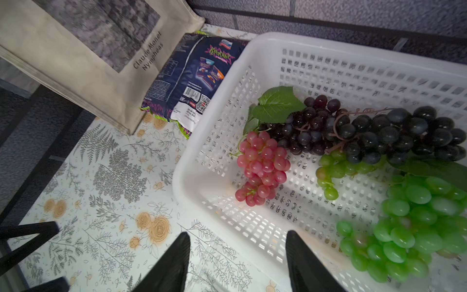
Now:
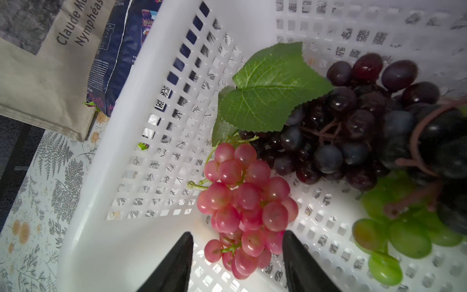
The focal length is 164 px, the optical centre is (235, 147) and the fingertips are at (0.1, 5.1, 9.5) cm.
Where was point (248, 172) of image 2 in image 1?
[266, 144]
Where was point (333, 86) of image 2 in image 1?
[306, 106]
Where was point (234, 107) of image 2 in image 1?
[259, 113]
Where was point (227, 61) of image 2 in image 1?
[254, 91]
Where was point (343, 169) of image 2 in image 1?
[311, 145]
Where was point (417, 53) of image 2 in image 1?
[339, 97]
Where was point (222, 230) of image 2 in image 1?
[254, 170]
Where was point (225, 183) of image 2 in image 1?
[255, 148]
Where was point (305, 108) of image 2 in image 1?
[294, 116]
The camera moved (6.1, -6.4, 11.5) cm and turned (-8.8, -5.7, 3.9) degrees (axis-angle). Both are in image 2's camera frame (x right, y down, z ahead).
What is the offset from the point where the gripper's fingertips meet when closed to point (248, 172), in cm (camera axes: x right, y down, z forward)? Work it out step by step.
In image 1: (266, 144)
Lens distortion: small
Corrected for the turn = (266, 144) rotated by (8.8, 5.7, -3.9) degrees = (283, 115)
Disparity in y = 115 − 172 = -57 px
Pixels from centre = 115 − 147 = -32 px
Depth = (focal length × move down − pixels from centre × move ahead) ÷ disparity = (164 × (-6.4) − (-32) × 11.5) ÷ (-57) = (-1049.6 − (-368)) ÷ (-57) = -681.6 ÷ (-57) = 12.0 cm
Right of the camera = (x − centre x) × depth ÷ focal length = (248 − 235) × 12.0 ÷ 164 = 1.0 cm
Down from the camera = (y − centre y) × depth ÷ focal length = (172 − 147) × 12.0 ÷ 164 = 1.8 cm
Offset = (right, down, depth) − fingertips = (1.0, 1.8, 12.0) − (0.1, 5.1, 9.5) = (0.9, -3.3, 2.5) cm
Between the fingers? no
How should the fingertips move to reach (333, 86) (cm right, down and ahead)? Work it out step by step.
In image 1: (306, 106)
Lens distortion: small, but non-square pixels can throw off triangulation
Depth ≈ 10.5 cm
Right of the camera ≈ 6.3 cm
Down from the camera ≈ -3.6 cm
Offset = (right, down, depth) − fingertips = (6.3, -3.6, 10.5) − (0.1, 5.1, 9.5) = (6.2, -8.7, 1.0) cm
Between the fingers? no
